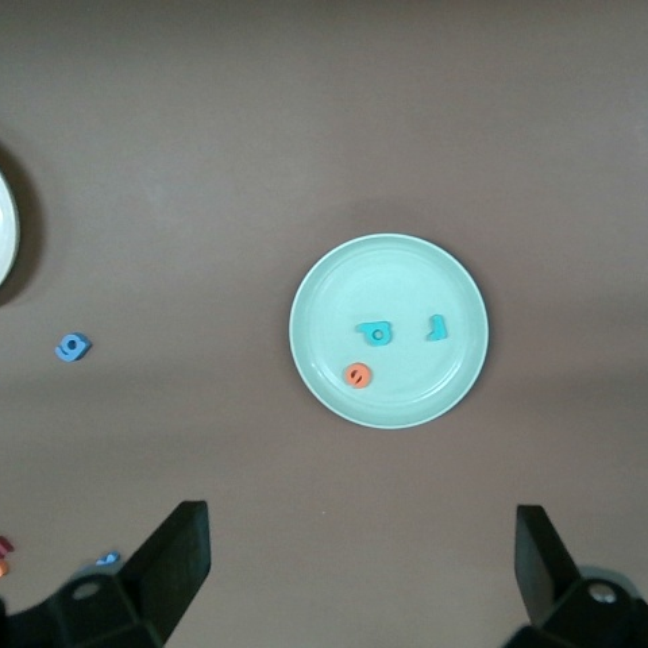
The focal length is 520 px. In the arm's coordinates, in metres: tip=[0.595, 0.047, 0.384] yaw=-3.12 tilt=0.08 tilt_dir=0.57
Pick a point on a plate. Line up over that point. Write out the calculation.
Plate: at (388, 313)
Going straight down, the gripper lands at: (411, 326)
Error right in the image ≈ -0.024 m
Error up in the image ≈ 0.014 m
Image right, in the arm's axes = (cos(yaw), sin(yaw)) = (cos(-3.12), sin(-3.12)) = (-1.000, -0.022)
Image up, in the arm's axes = (-sin(yaw), cos(yaw)) = (0.022, -1.000)
Move = error right * image right + error up * image up = -0.024 * (-1.000, -0.022) + 0.014 * (0.022, -1.000) = (0.024, -0.013) m
New position = tip + move = (0.595, 0.047) + (0.024, -0.013) = (0.619, 0.034) m
Distance to move = sqrt(0.024^2 + (-0.013)^2) = 0.027 m
Lined up to begin with (within 0.02 m)? 0.027 >= 0.02, so no
